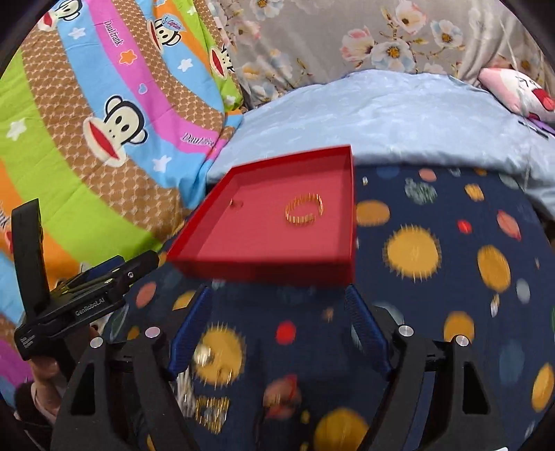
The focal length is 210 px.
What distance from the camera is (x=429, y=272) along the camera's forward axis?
0.179m

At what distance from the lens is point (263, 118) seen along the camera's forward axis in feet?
2.362

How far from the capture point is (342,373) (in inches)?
5.79

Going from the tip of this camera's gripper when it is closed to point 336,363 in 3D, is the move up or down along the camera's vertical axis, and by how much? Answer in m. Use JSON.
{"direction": "down", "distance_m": 0.074}

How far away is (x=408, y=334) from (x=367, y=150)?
1.102 ft

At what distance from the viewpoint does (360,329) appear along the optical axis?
0.288ft

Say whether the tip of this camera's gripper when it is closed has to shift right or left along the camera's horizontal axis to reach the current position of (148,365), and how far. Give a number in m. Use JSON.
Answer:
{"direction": "left", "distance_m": 0.045}

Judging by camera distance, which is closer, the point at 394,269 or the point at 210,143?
the point at 394,269

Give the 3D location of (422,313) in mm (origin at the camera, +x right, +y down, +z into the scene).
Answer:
(131, 73, 154)

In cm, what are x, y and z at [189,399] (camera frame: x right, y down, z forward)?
(-9.0, 16.6, 15.4)

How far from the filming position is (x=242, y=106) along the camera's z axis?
90.8 cm

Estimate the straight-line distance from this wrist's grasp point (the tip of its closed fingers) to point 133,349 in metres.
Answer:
0.091

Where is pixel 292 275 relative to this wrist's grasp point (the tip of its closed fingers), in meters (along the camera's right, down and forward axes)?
(0.012, 0.005, 0.081)

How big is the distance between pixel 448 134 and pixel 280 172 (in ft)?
1.194

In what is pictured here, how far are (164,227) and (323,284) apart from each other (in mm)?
362

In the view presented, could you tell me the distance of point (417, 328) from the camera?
148mm

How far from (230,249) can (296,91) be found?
3.129ft

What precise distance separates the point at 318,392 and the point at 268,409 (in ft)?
0.154

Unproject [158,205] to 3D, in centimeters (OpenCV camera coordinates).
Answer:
(-27.8, -6.6, 43.7)

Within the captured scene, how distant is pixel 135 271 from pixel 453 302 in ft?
0.940

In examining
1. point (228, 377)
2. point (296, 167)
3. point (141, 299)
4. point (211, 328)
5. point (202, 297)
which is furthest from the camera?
point (296, 167)

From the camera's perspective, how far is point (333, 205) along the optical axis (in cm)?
30.5

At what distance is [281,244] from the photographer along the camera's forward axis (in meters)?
0.281

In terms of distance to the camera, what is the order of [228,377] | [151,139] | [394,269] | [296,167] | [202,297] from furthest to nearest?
[151,139] > [296,167] > [394,269] > [228,377] > [202,297]

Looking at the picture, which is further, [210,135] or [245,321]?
[210,135]

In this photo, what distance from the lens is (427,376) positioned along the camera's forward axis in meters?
0.113
